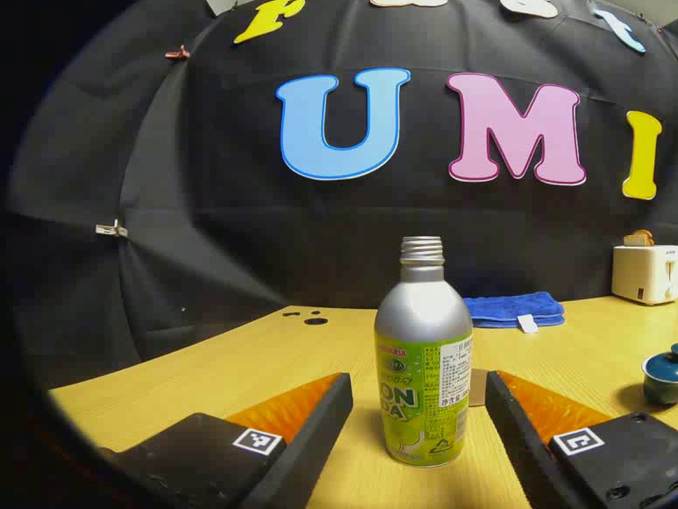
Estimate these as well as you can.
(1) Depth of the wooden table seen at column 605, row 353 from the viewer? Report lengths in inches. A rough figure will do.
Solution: 9 inches
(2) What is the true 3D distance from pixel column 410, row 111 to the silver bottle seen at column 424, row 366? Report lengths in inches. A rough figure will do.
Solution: 21 inches
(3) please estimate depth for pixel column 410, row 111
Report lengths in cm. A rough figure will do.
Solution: 48 centimeters
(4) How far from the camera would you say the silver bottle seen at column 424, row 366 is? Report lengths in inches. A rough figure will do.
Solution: 5 inches
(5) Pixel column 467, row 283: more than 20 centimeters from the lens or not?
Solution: yes
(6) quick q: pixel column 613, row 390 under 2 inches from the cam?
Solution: no
